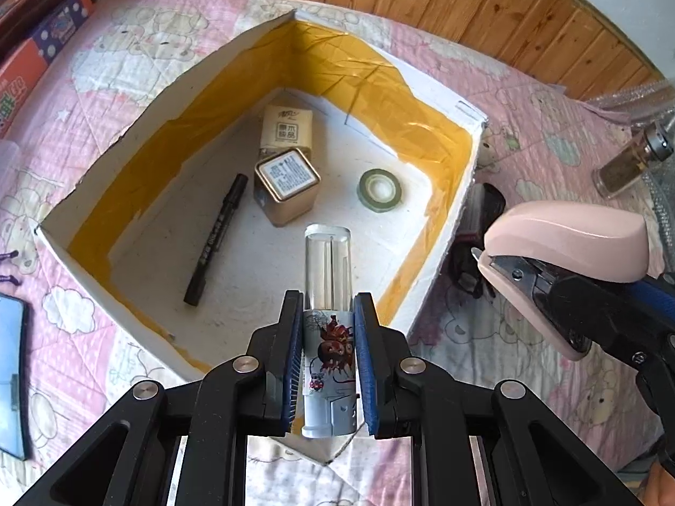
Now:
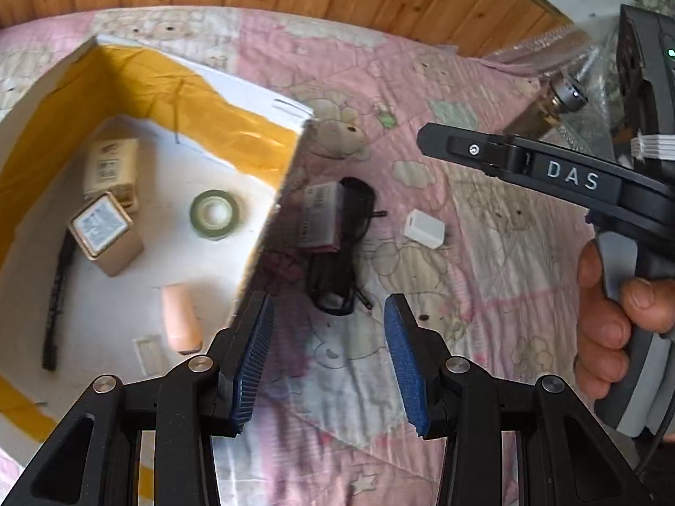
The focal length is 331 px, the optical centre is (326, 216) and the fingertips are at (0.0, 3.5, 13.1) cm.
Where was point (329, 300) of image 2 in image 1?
[466, 282]
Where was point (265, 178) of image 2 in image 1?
[425, 168]
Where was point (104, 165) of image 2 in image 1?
[283, 127]
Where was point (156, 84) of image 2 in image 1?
[345, 67]
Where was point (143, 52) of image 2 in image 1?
[343, 36]
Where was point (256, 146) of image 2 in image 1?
[426, 138]
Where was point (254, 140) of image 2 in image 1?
[427, 132]
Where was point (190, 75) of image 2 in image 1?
[386, 65]
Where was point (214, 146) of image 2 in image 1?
[383, 133]
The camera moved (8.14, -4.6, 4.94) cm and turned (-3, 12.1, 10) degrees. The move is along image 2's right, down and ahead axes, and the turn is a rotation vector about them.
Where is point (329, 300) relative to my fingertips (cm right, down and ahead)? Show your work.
Match in image 1: (466, 282)
Lens distortion: too large to triangulate
Estimated depth ≈ 29.4 cm
Right of the camera ≈ 0.3 cm
Down from the camera ≈ 7.7 cm
Offset = (right, down, depth) - fingertips = (0.3, 7.7, 29.4) - (0.0, 3.5, 13.1) = (0.3, 4.2, 16.3) cm
Between the fingers? no
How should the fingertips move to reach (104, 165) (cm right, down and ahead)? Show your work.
Match in image 1: (283, 127)
Lens distortion: too large to triangulate
Estimated depth ≈ 26.0 cm
Right of the camera ≈ -21.0 cm
Down from the camera ≈ -4.8 cm
Offset = (right, down, depth) - fingertips = (-21.0, -4.8, 26.0) - (0.0, 3.5, 13.1) = (-21.0, -8.3, 12.9) cm
Between the fingers? no
